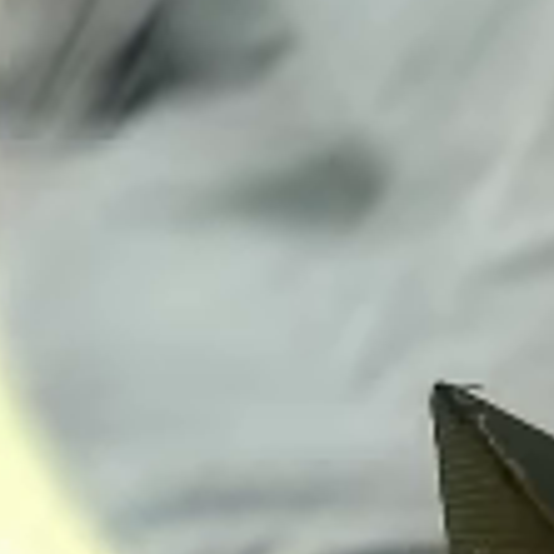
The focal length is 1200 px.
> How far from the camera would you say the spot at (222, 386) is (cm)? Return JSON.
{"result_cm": 26.9}
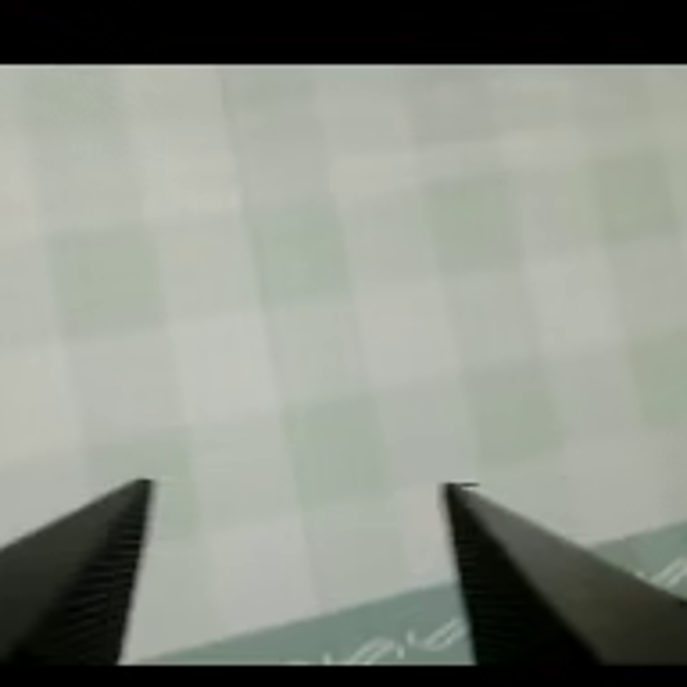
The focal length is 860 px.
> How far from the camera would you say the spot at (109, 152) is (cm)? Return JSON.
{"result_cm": 34.0}
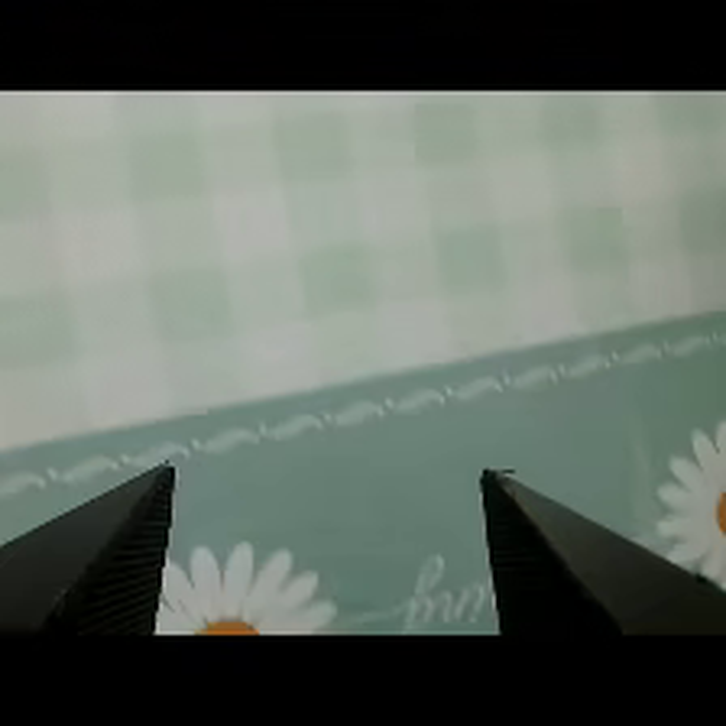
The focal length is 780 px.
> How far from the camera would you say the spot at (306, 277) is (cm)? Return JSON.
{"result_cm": 41.3}
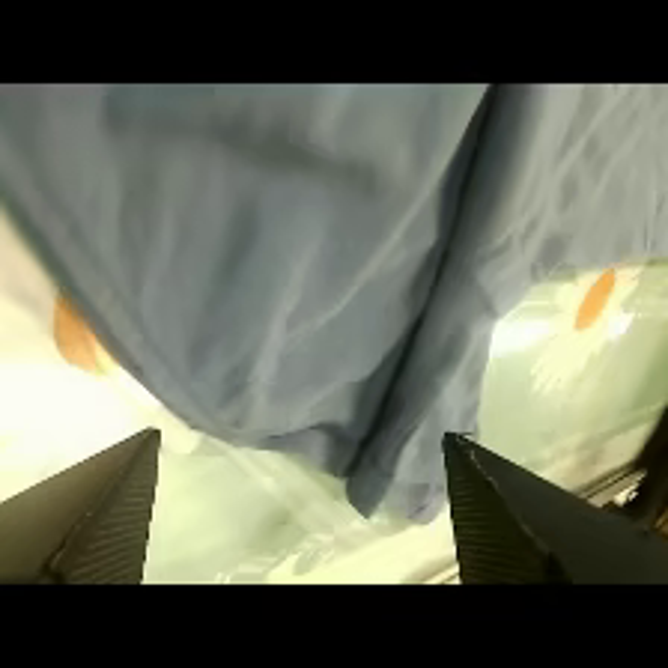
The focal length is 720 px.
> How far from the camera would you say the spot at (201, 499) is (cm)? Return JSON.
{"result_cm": 24.1}
